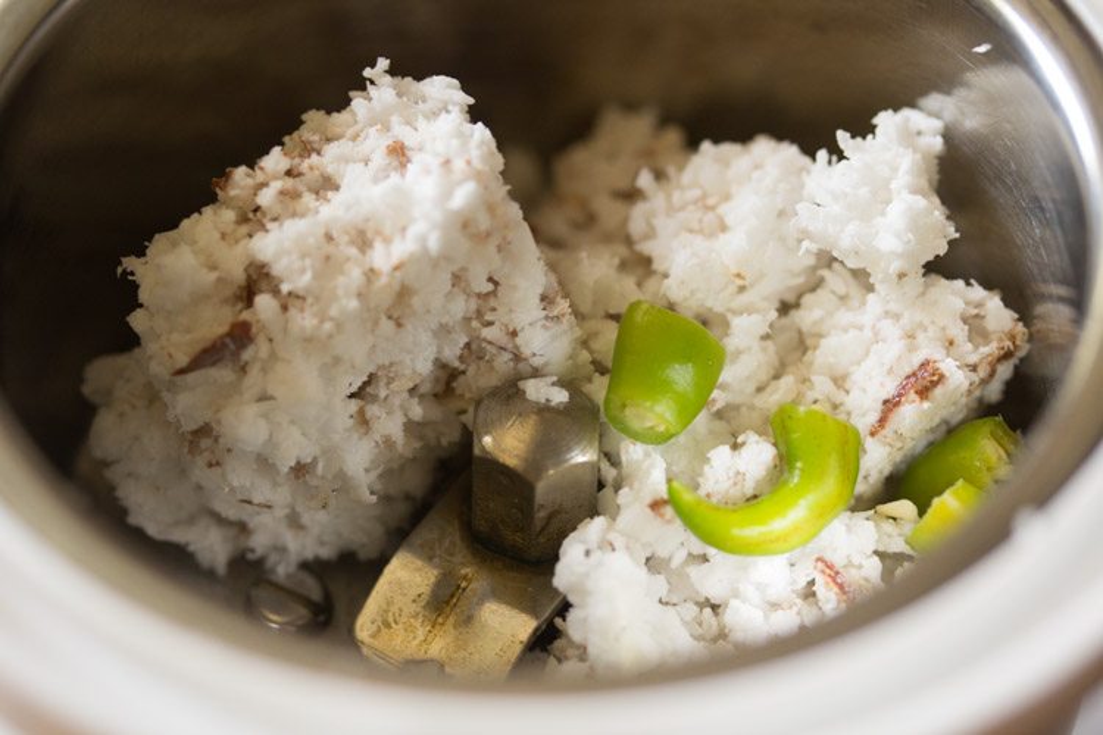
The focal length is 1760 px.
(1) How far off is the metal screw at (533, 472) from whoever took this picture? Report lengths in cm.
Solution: 19.1 centimeters
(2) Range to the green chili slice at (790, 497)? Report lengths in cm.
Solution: 18.4 centimeters
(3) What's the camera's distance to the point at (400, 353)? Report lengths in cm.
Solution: 18.9 centimeters
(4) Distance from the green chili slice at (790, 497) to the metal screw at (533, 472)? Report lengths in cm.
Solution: 2.8 centimeters
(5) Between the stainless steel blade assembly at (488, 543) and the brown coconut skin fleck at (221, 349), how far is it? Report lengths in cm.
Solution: 4.0 centimeters
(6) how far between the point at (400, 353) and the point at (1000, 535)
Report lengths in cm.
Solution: 6.7 centimeters
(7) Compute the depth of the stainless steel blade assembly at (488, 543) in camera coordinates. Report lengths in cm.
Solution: 20.0 centimeters
